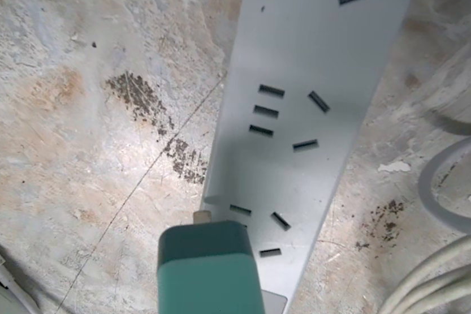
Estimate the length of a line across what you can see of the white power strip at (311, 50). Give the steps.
Actual size ≈ 4.2 cm
Edges: (239, 22), (379, 77)
Apparent size = √((379 − 239)² + (77 − 22)²) = 150 px
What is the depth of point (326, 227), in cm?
16.7
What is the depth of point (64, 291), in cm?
21.3
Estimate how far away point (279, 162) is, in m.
0.123
